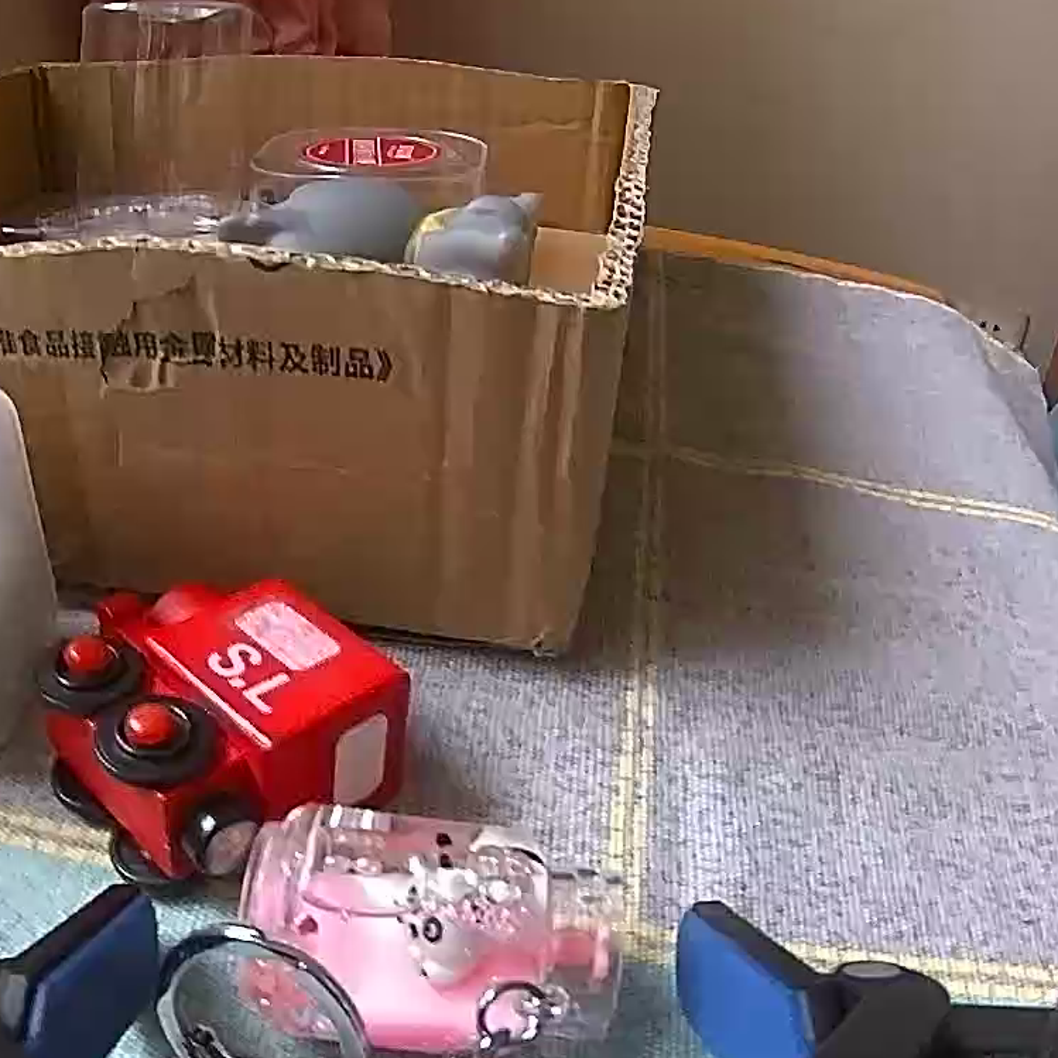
> To close the gap between the red toy train and the pink bottle keychain by moving only the pink bottle keychain, which way should the arm slide it in the image, right or left?
left
> Sweeping upward from the bottom border of the picture, would the red toy train be reached after the pink bottle keychain?
yes
> Suppose a toss meant for the red toy train hit the pink bottle keychain instead. Did it go wide to the right or left of the target, as seen by the camera?
right
> Turn the image upside down: which of the pink bottle keychain or the red toy train would now appear higher?
the pink bottle keychain
